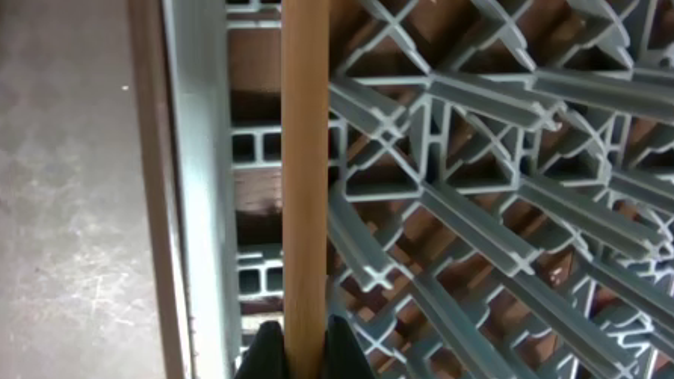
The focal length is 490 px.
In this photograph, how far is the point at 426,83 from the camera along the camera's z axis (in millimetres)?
224

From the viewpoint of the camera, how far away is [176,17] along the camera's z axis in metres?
0.116

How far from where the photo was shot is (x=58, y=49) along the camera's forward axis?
7.68 inches

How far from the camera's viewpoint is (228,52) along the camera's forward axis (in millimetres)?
211

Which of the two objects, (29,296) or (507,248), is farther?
(29,296)

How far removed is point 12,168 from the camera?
0.674 feet

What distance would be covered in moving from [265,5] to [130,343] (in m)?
0.181

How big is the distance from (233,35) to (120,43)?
0.158 feet

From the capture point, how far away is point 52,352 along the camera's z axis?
0.784ft

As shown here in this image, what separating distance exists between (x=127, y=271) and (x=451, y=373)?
0.652 ft

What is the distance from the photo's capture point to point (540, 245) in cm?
27.2

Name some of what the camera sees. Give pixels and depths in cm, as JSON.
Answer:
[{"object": "wooden chopstick", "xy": [302, 139], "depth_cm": 7.5}]

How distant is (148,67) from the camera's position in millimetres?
206

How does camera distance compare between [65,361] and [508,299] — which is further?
[508,299]

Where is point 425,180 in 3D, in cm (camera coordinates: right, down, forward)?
(4.2, -0.4, 24.4)

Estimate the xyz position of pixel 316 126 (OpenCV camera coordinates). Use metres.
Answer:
(-0.003, -0.010, 0.075)

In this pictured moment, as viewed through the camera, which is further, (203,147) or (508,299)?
(508,299)

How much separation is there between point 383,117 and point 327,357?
8.4 cm
